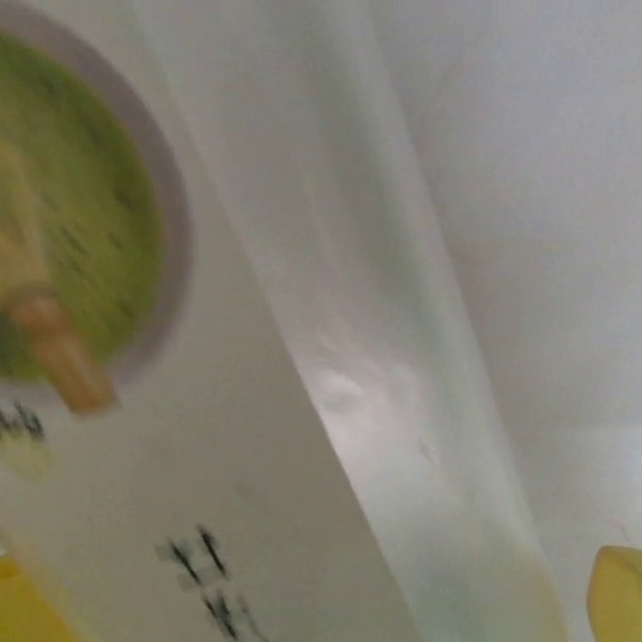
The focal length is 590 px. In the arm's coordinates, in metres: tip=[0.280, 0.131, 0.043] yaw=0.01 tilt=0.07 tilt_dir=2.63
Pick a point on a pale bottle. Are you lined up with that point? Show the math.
Pale bottle: pixel (237, 452)
Where the gripper would land: (354, 470)
Offset right in the image ≈ -0.011 m
Offset up in the image ≈ 0.036 m
Image right, in the arm's axes = (cos(yaw), sin(yaw)) = (cos(0.01), sin(0.01)) = (1.000, 0.010)
Image up, in the arm's axes = (-sin(yaw), cos(yaw)) = (-0.010, 1.000)
Move = offset right * image right + offset up * image up = -0.011 * (1.000, 0.010) + 0.036 * (-0.010, 1.000) = (-0.011, 0.036) m
Target = tip + move = (0.280, 0.131) + (-0.011, 0.036) = (0.269, 0.167) m
Distance to move = sqrt((-0.011)^2 + 0.036^2) = 0.038 m
Lined up (within 0.02 m)? 0.038 >= 0.02, so no
